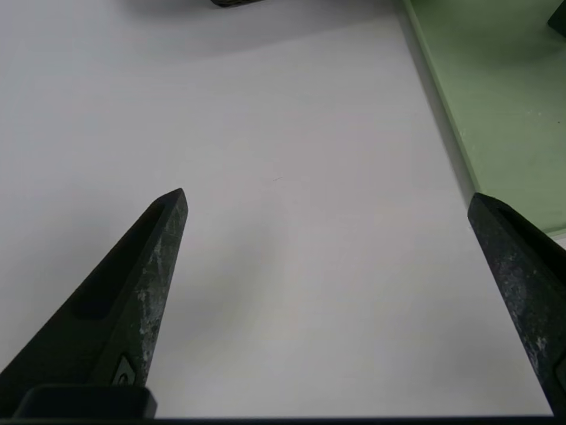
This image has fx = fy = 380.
Prompt: Depth ordering question: the spot at (x=63, y=119) in front of the spot at (x=517, y=348) relative to the camera?
Response: no

Prompt: is the spot at (x=112, y=223) closer than 59 centimeters to the camera
Response: yes

Prompt: Which is the closer of the two, the spot at (x=155, y=223) or the spot at (x=239, y=233)?
Response: the spot at (x=155, y=223)

Prompt: how far away is the spot at (x=423, y=350) from the camera in this shot
(in cm)
Response: 26.0 centimeters

Prompt: So how far away from us is the spot at (x=524, y=49) in this picture? (in cm)
Response: 31.8 centimeters

